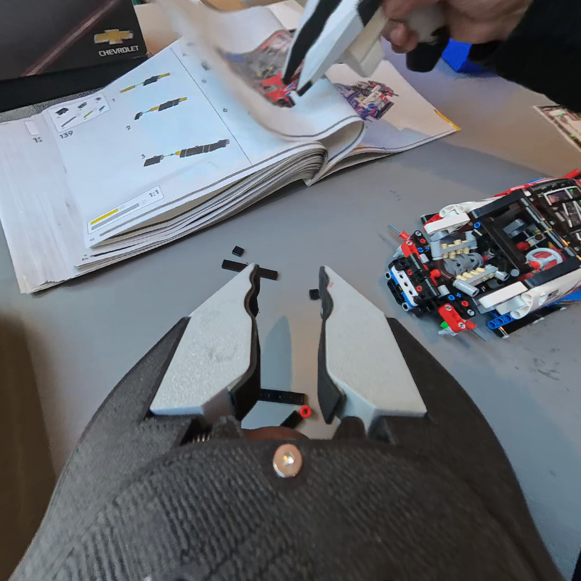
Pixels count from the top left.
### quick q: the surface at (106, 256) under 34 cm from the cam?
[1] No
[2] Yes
2

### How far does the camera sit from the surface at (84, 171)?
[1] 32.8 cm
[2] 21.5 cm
2

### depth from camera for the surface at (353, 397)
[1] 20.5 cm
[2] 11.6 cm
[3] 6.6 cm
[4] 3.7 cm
3

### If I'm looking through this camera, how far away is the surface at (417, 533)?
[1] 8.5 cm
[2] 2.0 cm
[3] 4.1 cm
3

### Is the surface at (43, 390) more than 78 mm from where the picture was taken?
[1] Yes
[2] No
1

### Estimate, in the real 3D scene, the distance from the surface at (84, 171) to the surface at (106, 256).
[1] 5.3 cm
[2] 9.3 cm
2

